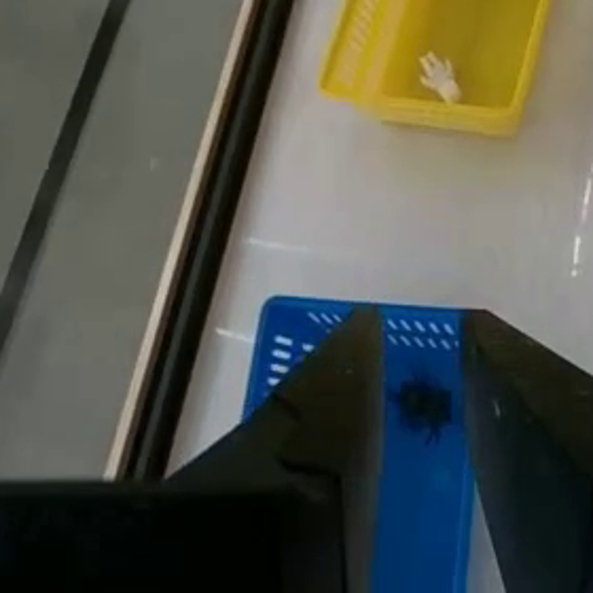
Q1. The blue basket near (422, 543) doesn't move. Which direction in the frame, up or down, does the black spider near (422, 399) have to travel to reach it?
A1. Down.

Q2. Is the measured width of the black spider near (422, 399) below 2 cm? Yes or no?
A2. No.

